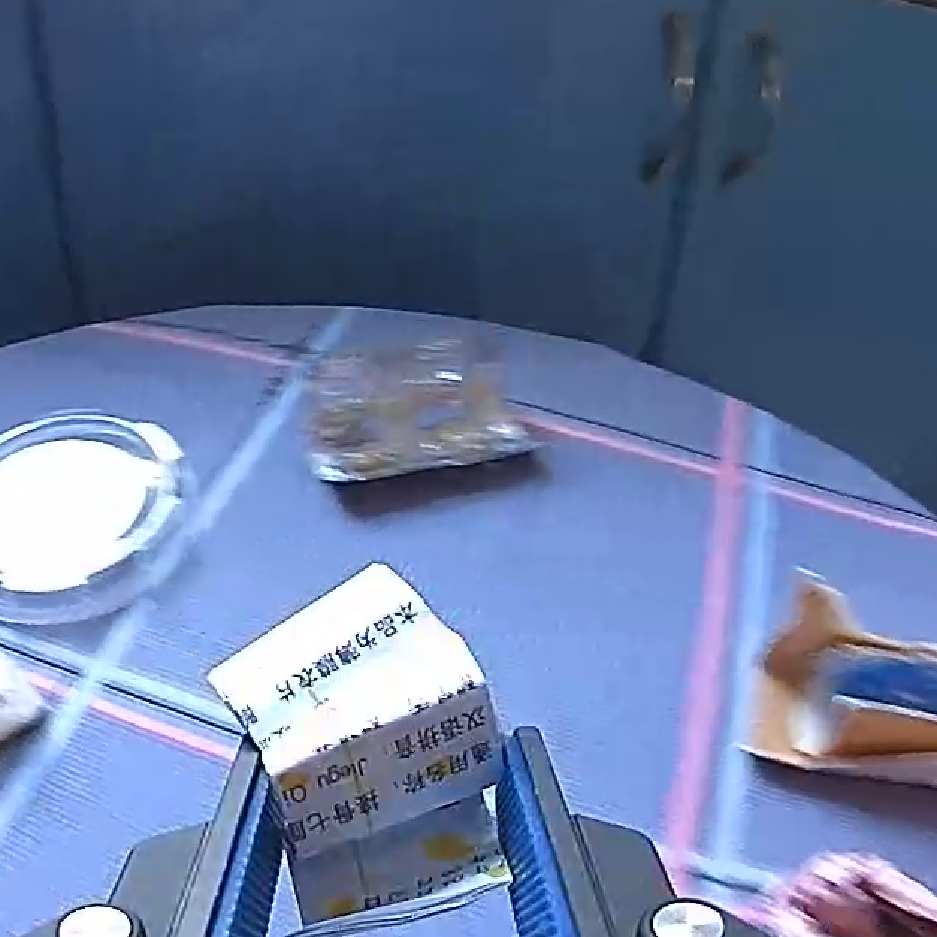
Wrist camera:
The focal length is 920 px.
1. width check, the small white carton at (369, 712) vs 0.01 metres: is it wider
yes
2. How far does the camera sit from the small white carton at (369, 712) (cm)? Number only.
11.6
